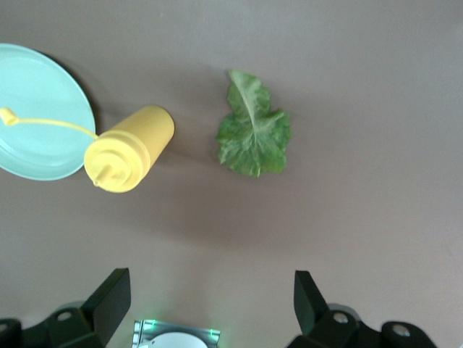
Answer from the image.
To push the blue plate at (37, 88) off the farther of the photo's left and right edges, which side of it do I poke, left or right? -> left
From the camera's view, which way should the gripper move to reach the leaf: right or left? -> right
